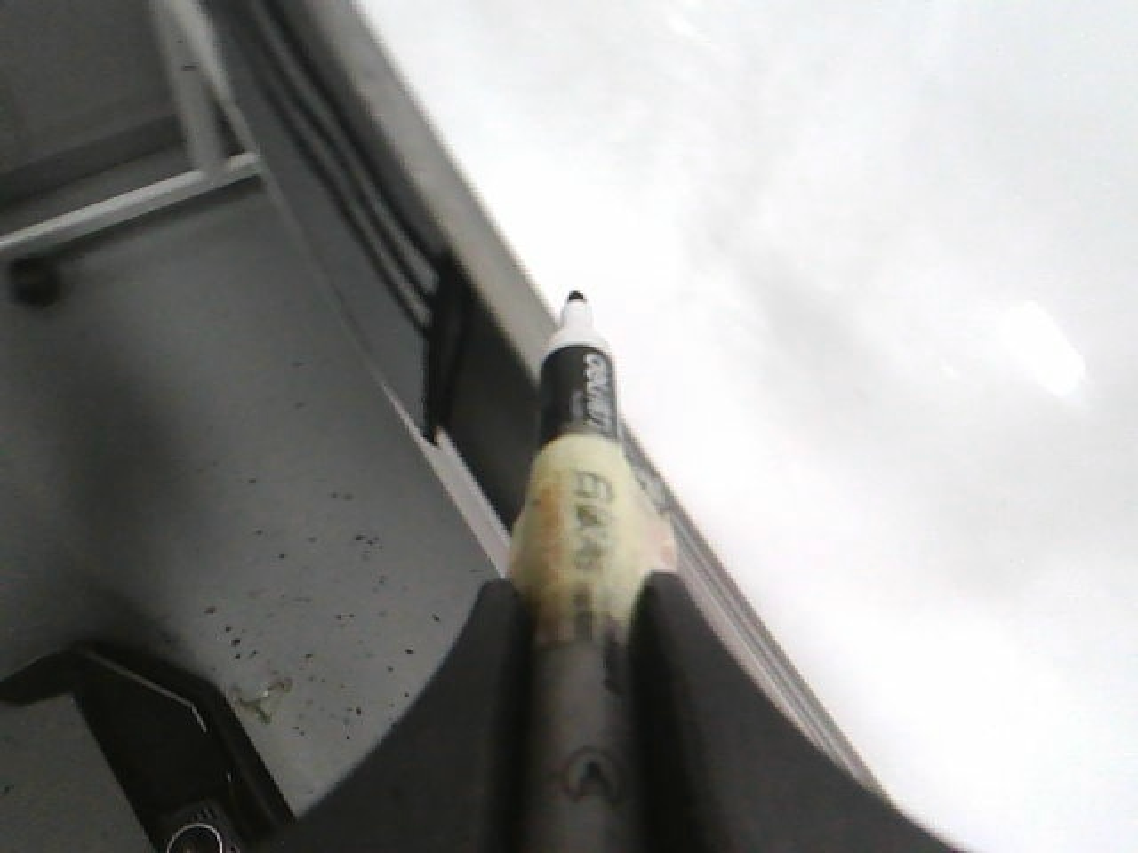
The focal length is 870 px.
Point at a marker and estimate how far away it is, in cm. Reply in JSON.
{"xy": [578, 550], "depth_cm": 11.3}
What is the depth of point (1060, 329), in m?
0.224
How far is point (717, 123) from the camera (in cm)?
26.8
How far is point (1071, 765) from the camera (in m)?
0.232
